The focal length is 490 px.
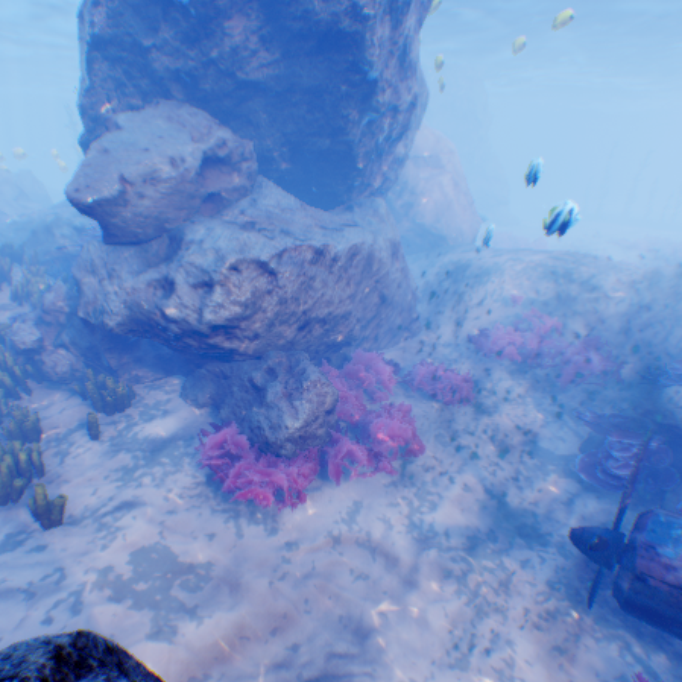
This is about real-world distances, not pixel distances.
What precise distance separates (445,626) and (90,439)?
21.5ft

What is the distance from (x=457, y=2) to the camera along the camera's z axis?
1143 inches

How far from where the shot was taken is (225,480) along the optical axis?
23.3ft

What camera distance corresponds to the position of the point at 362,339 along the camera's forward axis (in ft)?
37.3

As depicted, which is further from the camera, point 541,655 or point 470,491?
point 470,491

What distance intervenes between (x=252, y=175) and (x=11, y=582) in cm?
866

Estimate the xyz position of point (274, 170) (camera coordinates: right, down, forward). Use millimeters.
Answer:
(-1627, -3941, 11853)

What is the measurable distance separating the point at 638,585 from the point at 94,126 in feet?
40.8

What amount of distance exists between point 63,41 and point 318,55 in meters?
41.3

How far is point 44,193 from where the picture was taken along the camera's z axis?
30358 mm

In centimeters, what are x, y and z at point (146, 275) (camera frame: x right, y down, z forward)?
(-338, -110, 832)

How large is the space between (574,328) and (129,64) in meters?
11.9

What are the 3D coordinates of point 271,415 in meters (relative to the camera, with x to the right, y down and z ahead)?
(-1.18, 1.26, 7.91)

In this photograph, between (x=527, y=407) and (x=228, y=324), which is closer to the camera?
(x=228, y=324)

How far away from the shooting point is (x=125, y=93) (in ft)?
33.2

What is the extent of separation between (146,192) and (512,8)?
29.4m

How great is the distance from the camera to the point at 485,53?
4156 centimetres

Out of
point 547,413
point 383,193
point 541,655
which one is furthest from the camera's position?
point 383,193

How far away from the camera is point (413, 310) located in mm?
14241

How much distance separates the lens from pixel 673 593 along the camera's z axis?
5.59 m

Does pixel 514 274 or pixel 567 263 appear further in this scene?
pixel 567 263

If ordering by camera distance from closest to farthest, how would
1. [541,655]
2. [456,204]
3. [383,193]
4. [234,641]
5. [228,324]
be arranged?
1. [234,641]
2. [541,655]
3. [228,324]
4. [383,193]
5. [456,204]

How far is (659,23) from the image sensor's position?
32638 millimetres
